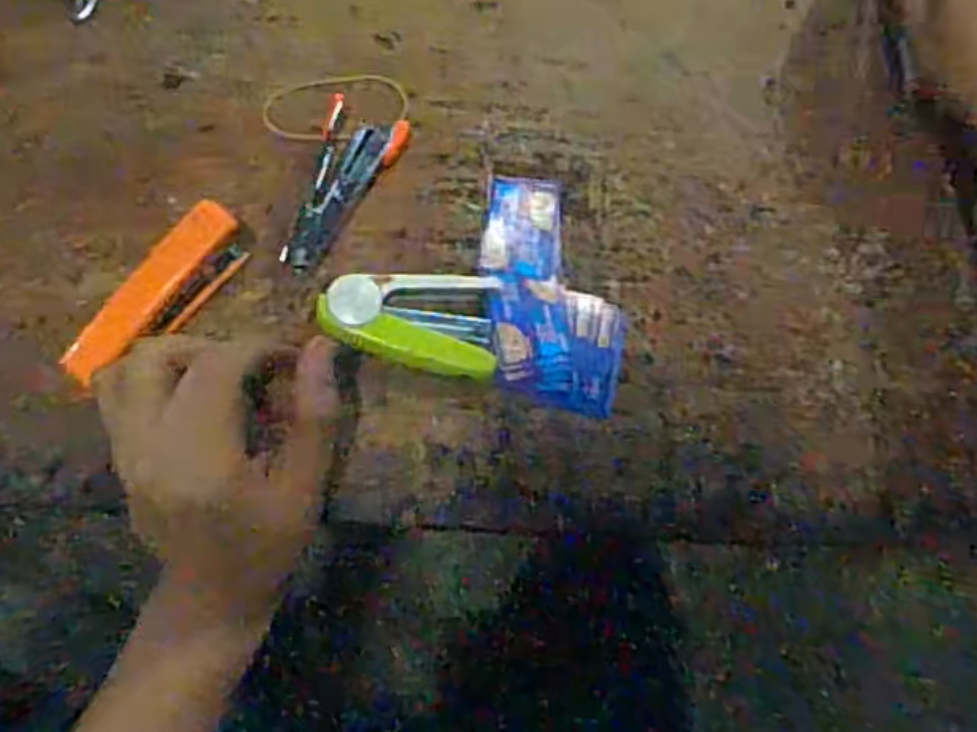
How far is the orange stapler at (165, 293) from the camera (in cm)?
43.0
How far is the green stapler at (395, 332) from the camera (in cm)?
44.0
